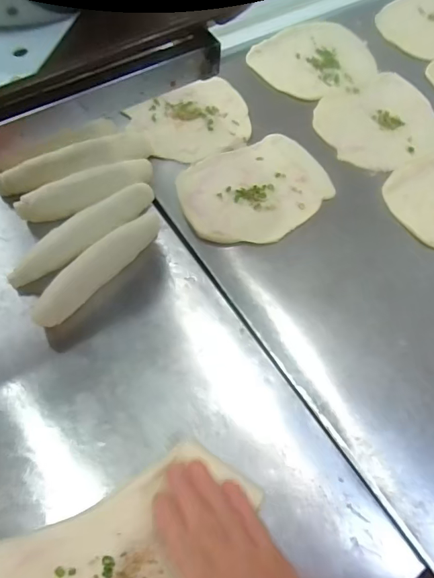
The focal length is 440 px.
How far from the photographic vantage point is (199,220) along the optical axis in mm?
475

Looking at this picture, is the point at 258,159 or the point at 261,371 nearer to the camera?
the point at 261,371

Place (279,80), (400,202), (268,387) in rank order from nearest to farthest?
(268,387) → (400,202) → (279,80)

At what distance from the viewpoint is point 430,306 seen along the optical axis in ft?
1.487

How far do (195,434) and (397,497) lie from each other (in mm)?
178

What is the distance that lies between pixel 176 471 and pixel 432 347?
0.900ft

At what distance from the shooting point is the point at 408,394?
0.406m

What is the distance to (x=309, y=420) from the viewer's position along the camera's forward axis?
39.7cm

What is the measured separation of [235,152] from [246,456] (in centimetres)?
34.2

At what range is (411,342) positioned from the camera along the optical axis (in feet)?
1.420

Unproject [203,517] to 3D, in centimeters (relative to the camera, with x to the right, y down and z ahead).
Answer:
(-1.0, 16.7, 31.8)

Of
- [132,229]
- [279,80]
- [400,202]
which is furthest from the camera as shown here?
[279,80]

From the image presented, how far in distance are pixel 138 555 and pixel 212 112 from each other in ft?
1.571

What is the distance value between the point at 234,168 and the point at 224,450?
12.20 inches

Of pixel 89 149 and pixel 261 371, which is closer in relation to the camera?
pixel 261 371

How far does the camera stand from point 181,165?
50.7cm

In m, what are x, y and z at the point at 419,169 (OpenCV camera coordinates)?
(0.248, -0.146, 0.535)

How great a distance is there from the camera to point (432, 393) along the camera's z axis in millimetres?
407

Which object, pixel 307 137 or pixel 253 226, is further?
pixel 307 137

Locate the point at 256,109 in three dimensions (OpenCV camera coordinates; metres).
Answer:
(0.051, -0.235, 0.573)

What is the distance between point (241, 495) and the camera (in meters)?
0.336

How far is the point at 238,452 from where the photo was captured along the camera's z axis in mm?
385

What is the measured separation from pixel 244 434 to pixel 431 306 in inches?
9.27
